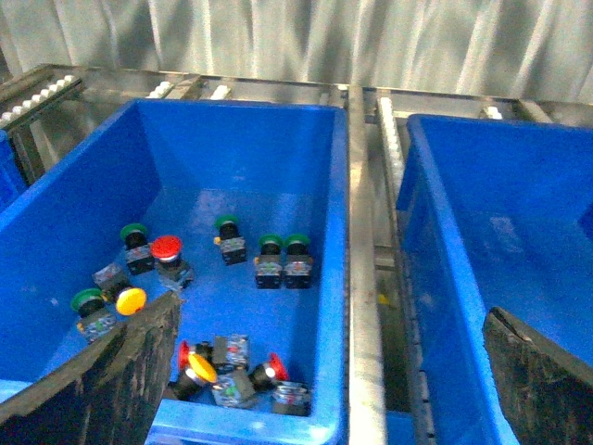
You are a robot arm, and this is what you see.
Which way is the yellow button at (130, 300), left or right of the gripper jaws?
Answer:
left
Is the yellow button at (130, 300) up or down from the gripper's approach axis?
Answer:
down
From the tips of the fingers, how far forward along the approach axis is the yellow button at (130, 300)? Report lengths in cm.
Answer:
around 28.4cm
